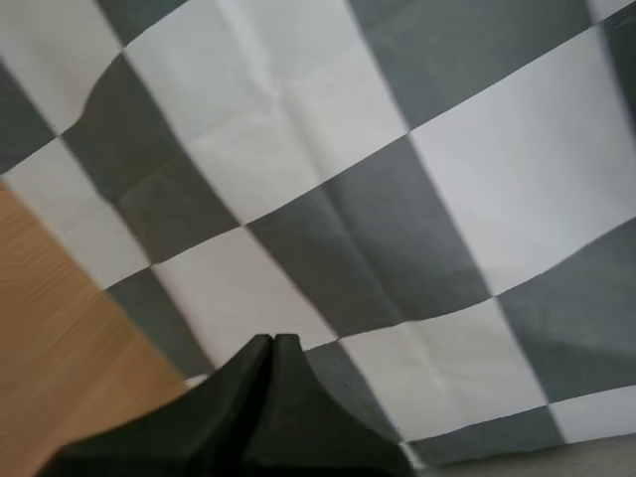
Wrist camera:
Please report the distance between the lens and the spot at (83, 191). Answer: ~39.7 centimetres
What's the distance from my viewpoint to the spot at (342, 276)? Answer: ~34.9 centimetres
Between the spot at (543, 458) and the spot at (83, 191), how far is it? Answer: ~56.9 centimetres
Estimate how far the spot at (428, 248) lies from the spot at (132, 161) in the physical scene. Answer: ~27.2 centimetres
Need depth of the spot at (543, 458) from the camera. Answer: ~41.6 centimetres
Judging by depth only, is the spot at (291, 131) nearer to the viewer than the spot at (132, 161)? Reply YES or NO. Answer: YES
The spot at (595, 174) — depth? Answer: ~31.2 centimetres
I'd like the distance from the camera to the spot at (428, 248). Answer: ~32.7 centimetres
